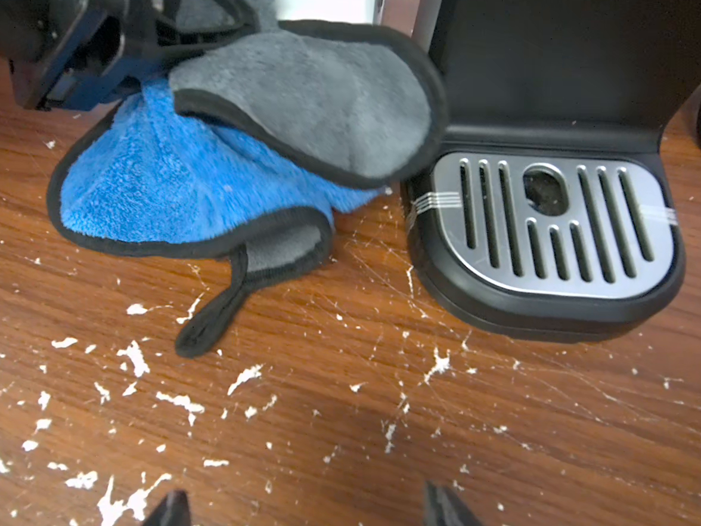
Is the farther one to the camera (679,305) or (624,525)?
(679,305)

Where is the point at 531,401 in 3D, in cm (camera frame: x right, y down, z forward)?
(7.3, 5.5, 18.0)

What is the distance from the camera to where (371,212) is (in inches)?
8.74

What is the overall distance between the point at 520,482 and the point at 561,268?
0.082 m

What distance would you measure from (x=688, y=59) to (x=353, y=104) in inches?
5.25

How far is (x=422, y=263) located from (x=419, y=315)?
2.4cm

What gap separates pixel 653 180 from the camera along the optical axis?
0.663 feet

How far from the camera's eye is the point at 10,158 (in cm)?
22.3

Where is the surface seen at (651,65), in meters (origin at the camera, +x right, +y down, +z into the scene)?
(0.119, -0.074, 0.189)

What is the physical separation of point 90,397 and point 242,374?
6.9cm

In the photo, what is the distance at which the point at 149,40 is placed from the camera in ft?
0.483

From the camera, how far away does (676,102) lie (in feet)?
0.662

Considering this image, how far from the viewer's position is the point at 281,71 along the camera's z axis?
15.5cm

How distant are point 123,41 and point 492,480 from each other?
208 millimetres

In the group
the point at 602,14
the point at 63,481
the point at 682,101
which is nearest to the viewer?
the point at 63,481

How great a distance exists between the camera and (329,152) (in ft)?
0.497

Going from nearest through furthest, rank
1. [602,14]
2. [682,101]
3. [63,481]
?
[63,481] < [602,14] < [682,101]

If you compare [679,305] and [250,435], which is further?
[679,305]

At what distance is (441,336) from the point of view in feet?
0.626

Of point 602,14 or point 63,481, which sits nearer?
point 63,481

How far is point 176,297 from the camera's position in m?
0.187

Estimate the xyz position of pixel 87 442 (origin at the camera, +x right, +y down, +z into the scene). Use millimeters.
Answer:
(-112, 72, 152)

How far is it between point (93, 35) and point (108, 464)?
0.504 ft
